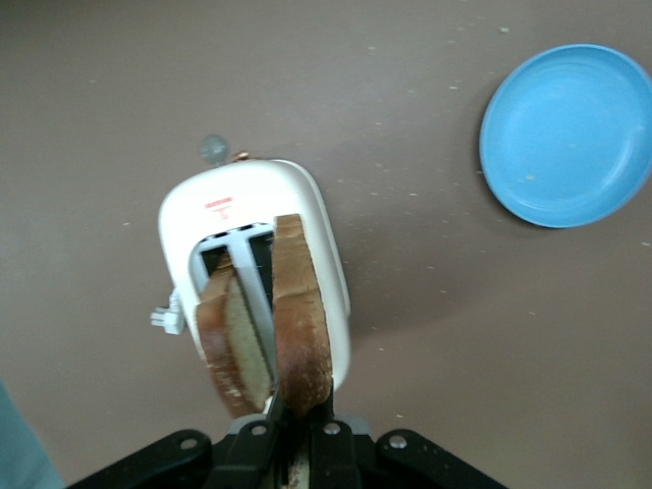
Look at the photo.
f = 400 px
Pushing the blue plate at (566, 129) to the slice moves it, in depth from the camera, closer
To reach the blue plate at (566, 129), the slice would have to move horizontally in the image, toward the right.
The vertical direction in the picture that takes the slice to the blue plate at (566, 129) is up.
